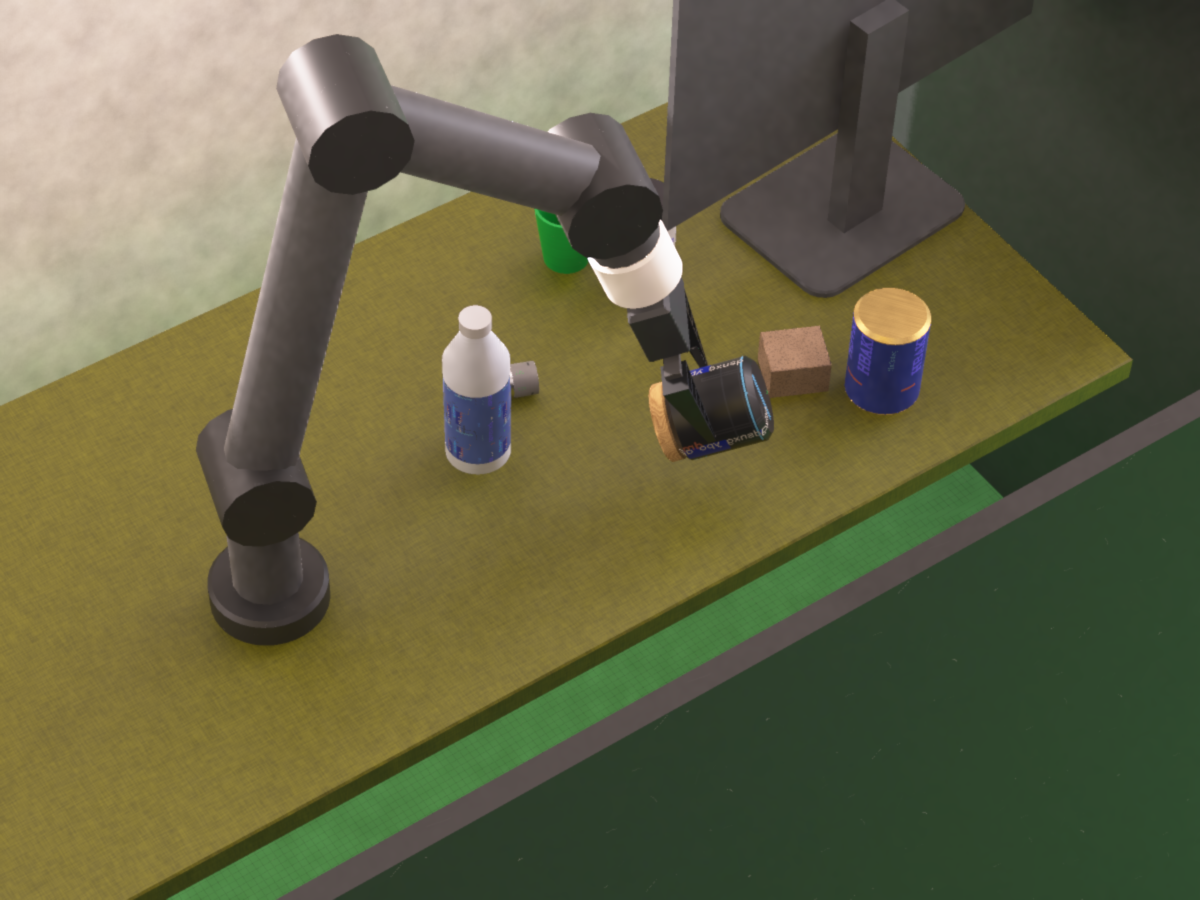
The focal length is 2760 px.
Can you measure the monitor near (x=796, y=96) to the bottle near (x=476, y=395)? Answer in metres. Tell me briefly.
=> About 0.44 m, straight-line.
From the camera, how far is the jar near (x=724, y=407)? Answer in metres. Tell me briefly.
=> Roughly 2.52 m.
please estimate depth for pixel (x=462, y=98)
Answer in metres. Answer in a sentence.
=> The camera is 2.95 m from pixel (x=462, y=98).
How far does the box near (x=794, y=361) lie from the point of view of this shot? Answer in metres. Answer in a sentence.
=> The camera is 2.70 m from the box near (x=794, y=361).
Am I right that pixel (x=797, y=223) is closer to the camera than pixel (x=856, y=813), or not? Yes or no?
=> No.
